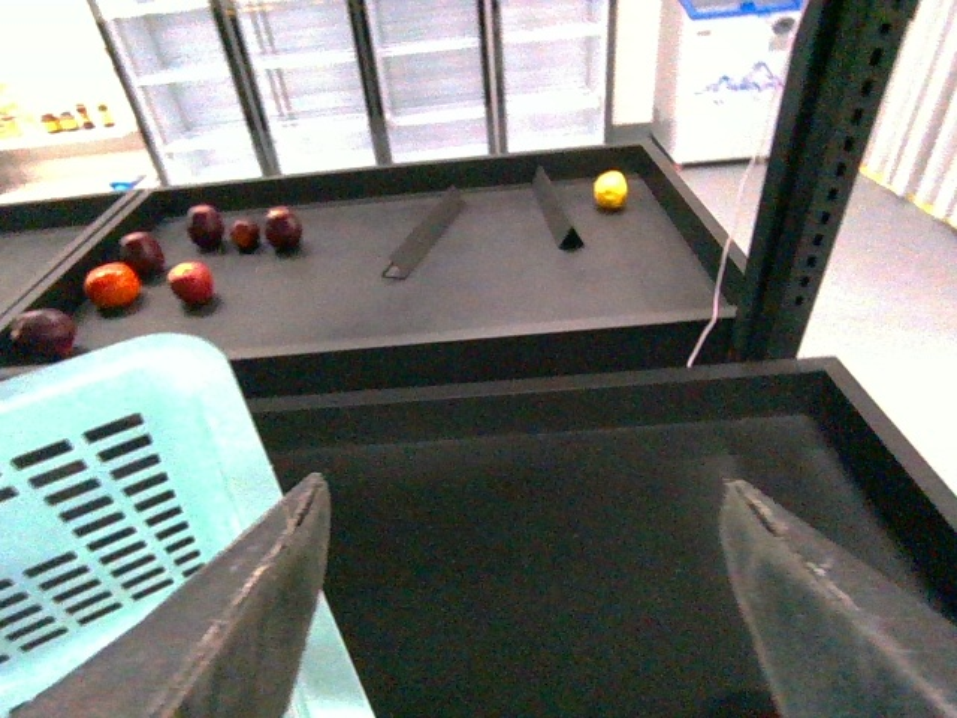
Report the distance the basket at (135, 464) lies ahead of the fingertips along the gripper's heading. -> 150 mm.
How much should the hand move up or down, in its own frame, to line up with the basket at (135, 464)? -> 117 mm down.
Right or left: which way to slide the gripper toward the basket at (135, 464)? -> Left.
